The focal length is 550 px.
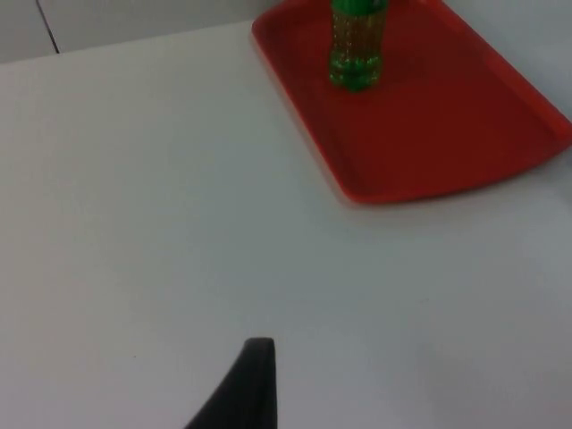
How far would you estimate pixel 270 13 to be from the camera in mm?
703

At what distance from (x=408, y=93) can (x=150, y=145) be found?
0.959 feet

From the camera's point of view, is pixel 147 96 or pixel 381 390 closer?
pixel 381 390

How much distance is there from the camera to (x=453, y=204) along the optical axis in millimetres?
520

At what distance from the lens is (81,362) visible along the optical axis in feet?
1.389

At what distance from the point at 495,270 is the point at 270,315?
0.196 m

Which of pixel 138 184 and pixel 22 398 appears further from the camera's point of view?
pixel 138 184

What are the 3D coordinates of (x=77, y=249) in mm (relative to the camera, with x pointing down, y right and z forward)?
(23, -190, 493)

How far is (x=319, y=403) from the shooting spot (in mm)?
399

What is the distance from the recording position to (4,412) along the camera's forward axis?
0.399 m

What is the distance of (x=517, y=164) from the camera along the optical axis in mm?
539

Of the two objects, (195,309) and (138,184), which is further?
(138,184)

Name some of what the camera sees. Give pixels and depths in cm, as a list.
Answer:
- tray (448, 116): 59.6 cm

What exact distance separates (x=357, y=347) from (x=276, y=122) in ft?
0.913

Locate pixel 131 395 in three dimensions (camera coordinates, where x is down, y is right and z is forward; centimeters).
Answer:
(12.6, -11.6, 40.5)

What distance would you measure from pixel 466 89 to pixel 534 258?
0.234m

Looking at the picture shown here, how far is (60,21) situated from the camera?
0.658m

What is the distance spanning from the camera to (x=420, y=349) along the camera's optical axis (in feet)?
1.394
